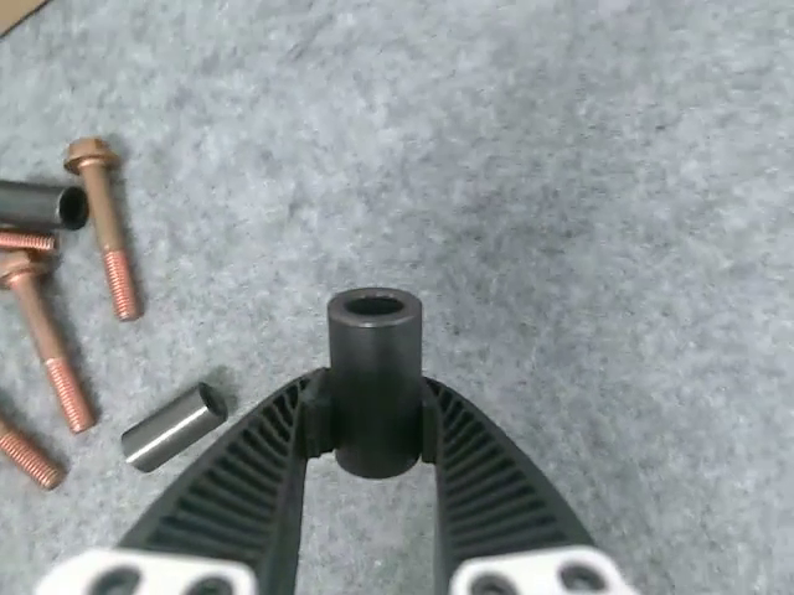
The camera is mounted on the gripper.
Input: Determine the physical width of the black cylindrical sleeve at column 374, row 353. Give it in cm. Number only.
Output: 1.9
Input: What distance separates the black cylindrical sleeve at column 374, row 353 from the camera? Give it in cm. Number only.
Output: 11.0
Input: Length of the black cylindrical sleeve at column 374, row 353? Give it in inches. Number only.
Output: 1.6
